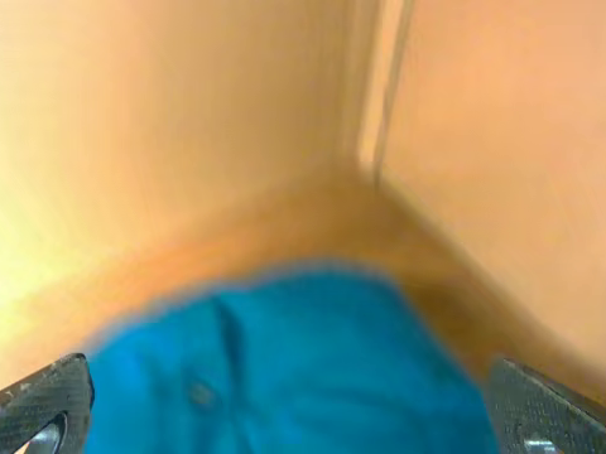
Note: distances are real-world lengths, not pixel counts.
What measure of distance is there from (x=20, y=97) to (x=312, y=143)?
0.306 meters

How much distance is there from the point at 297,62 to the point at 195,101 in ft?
0.377

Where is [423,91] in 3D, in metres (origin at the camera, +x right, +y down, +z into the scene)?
(0.129, -0.145, 0.437)

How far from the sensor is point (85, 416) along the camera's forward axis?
0.091 meters

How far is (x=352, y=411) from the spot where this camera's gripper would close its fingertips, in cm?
26.7

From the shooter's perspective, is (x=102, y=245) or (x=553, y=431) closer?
(x=553, y=431)

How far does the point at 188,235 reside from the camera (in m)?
0.471

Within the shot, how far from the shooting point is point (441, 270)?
44.6 centimetres

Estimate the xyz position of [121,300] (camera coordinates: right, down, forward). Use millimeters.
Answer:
(-185, 75, 414)

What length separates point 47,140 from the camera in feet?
1.125

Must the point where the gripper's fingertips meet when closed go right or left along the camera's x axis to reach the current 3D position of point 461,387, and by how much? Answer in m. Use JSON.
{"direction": "right", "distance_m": 0.135}

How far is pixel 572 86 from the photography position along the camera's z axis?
308mm

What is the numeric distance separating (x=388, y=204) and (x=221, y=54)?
0.837 feet

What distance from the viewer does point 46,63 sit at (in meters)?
0.305

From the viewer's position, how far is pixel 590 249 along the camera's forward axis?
345mm

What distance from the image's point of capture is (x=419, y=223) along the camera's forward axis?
48.4cm

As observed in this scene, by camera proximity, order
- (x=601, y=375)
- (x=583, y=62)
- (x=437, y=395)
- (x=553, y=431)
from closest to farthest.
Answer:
1. (x=553, y=431)
2. (x=583, y=62)
3. (x=437, y=395)
4. (x=601, y=375)

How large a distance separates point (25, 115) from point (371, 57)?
0.352 m

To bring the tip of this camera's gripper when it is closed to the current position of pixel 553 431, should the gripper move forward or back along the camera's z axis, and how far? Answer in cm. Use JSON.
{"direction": "back", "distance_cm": 2.2}

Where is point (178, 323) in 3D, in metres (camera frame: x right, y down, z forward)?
(-0.119, 0.092, 0.390)

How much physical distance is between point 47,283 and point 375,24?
451 mm

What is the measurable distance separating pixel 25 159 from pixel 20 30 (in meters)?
0.108

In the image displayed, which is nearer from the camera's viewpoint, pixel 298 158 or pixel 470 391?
pixel 470 391

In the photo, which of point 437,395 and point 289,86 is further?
point 289,86

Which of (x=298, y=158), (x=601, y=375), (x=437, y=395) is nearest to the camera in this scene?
(x=437, y=395)

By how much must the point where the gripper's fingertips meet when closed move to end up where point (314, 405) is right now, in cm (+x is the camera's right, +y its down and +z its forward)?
(1.1, 11.2, 24.1)

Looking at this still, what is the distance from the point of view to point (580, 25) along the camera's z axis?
289mm
